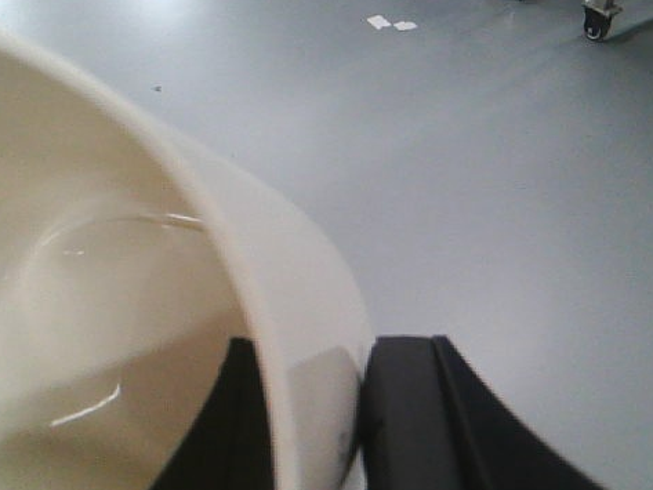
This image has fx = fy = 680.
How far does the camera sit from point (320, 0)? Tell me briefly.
Point (320, 0) is at a depth of 7 feet.
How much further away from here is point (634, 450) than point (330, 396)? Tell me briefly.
Depth-wise, point (634, 450) exceeds point (330, 396) by 3 feet.
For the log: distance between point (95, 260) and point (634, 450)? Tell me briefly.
Measured in 3D, the distance from point (95, 260) to point (634, 450) is 4 feet.
